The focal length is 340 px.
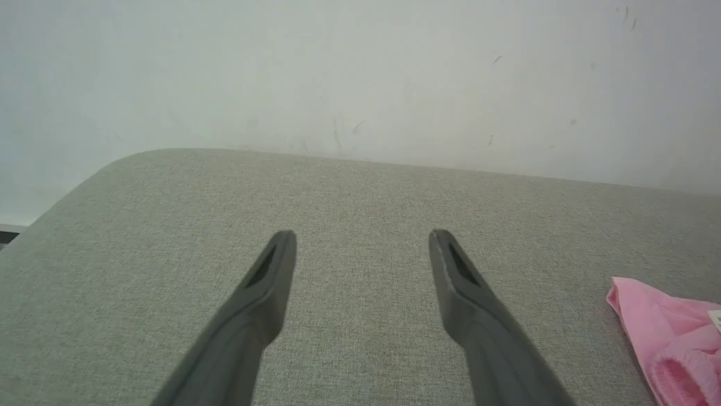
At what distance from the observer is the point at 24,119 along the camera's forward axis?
626mm

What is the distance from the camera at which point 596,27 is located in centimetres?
45.3

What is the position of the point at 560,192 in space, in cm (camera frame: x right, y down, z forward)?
(25.1, -1.3, 41.6)

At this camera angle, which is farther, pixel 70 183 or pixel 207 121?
pixel 70 183

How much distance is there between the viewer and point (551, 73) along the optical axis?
498 millimetres

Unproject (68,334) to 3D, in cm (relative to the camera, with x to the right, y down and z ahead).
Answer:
(-20.4, 9.2, 23.9)

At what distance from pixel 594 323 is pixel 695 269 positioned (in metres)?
0.159

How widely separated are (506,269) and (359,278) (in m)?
0.127

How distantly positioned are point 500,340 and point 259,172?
1.285 ft

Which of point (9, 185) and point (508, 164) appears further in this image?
point (9, 185)

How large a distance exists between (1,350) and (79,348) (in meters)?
0.059

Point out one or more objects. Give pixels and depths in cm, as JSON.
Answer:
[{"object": "garment", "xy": [696, 380], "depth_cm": 18.6}]

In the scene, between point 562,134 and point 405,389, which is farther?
point 562,134

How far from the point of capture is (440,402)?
0.204m

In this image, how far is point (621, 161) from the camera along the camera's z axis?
57.8 cm

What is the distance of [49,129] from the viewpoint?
0.637 m

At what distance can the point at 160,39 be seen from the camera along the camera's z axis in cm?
51.8

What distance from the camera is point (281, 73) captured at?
53.6cm
